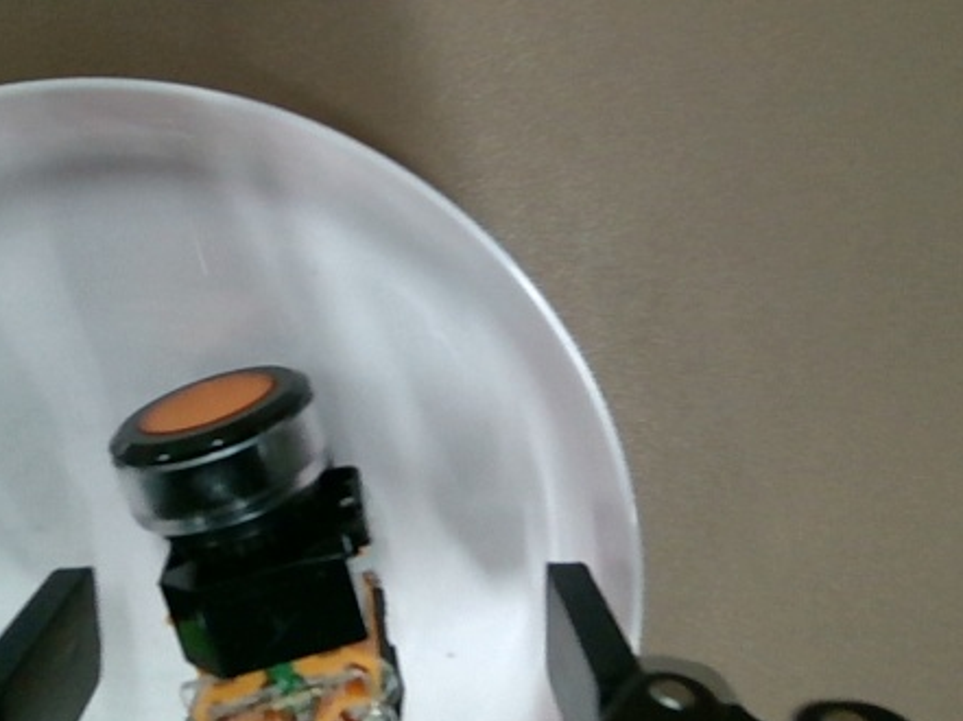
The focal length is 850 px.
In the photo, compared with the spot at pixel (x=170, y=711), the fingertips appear higher.
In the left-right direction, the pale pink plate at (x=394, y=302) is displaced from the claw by 1.4 centimetres to the right.
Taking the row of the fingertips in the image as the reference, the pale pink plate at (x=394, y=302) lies above it.
